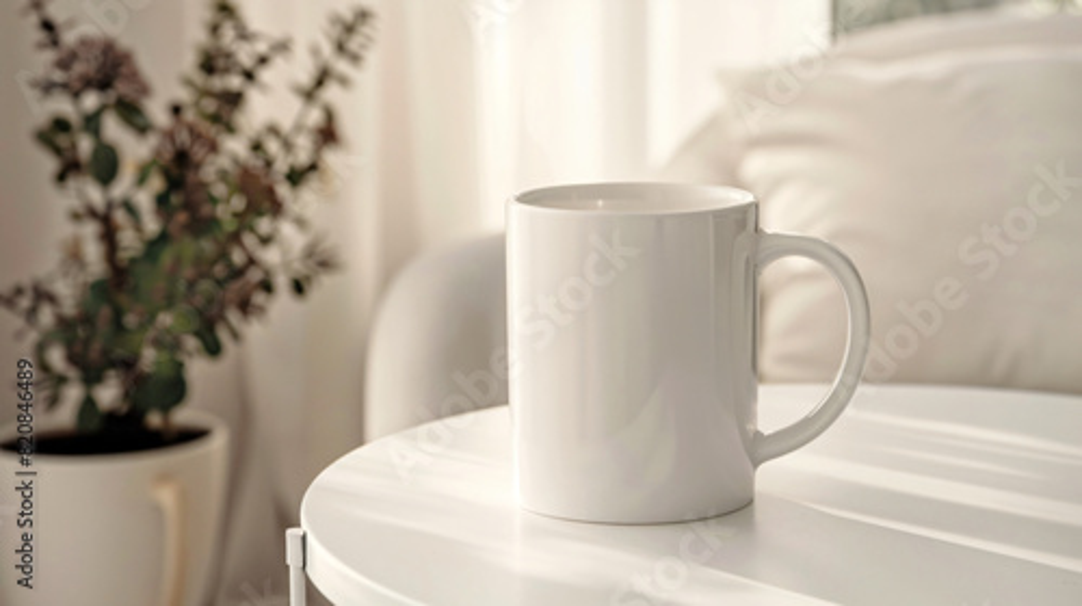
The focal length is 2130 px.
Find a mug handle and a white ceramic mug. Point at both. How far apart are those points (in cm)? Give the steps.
Mug handle: at (853, 345), depth ≈ 69.1 cm
White ceramic mug: at (650, 349), depth ≈ 65.9 cm
Difference across the image ≈ 6.8 cm
Depth difference = 69.1 − 65.9 = 3.2 cm
Straight-line distance = √(difference across the image² + depth difference²) = √(6.8² + 3.2²) = 7.5 cm
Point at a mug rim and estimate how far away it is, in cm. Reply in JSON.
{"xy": [639, 193], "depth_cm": 72.4}
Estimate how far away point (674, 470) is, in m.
0.666
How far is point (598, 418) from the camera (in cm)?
66.4
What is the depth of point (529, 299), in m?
0.672
